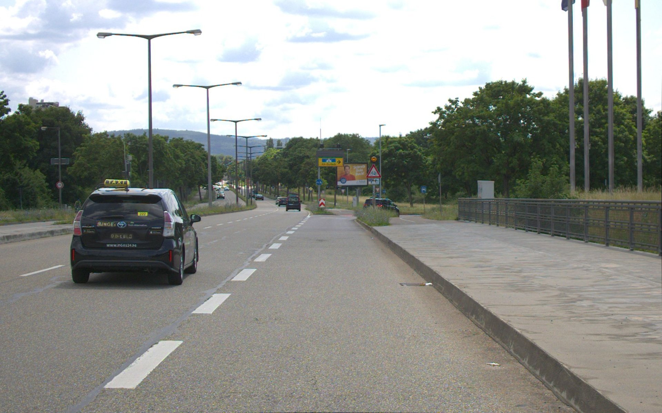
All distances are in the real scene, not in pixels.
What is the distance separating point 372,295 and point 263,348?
595 cm

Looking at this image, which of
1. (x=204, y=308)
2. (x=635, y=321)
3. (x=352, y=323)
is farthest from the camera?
(x=204, y=308)

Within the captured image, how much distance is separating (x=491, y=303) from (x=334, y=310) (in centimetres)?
208

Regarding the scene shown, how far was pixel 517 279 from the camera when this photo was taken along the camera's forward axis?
16903mm

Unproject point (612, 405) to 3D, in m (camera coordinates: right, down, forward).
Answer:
(1.80, 1.28, 7.49)

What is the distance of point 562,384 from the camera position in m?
9.03

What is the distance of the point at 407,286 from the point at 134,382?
992 cm

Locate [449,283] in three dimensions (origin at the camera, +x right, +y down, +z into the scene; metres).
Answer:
(1.90, 1.28, 18.66)

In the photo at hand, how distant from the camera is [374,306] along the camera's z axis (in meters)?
15.2

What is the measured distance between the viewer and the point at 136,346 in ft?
36.3

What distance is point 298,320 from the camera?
1357 cm

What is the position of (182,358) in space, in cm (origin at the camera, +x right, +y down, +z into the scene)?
(-129, 136, 1040)

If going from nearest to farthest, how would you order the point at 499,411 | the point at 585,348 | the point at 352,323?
the point at 499,411 → the point at 585,348 → the point at 352,323

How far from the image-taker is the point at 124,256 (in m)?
17.7

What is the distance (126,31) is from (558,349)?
56520 millimetres

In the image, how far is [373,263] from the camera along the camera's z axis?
2433cm

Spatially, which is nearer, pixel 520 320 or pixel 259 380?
pixel 259 380

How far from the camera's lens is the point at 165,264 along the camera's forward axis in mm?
17693

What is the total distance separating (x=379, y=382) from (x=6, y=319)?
5.48 meters

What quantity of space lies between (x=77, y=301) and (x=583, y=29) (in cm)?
5736

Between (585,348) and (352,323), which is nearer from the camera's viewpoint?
(585,348)

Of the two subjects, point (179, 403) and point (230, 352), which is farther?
point (230, 352)

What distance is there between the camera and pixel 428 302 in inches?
627
